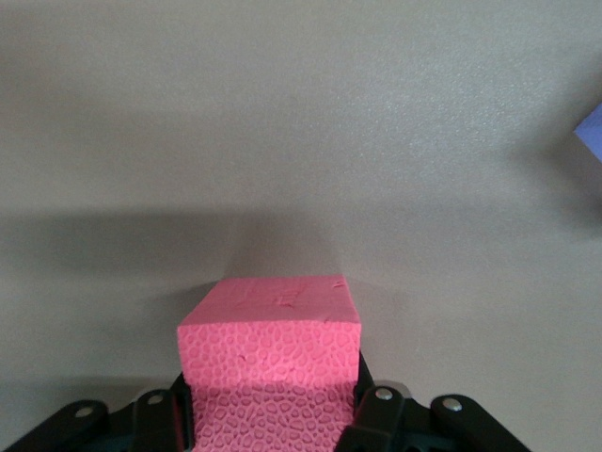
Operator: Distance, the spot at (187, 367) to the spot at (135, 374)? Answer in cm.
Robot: 8.7
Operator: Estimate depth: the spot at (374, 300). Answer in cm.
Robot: 17.9
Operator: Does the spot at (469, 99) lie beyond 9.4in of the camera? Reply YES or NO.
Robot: NO
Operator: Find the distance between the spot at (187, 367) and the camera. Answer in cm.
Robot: 12.1
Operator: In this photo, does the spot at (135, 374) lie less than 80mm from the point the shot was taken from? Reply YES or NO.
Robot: NO
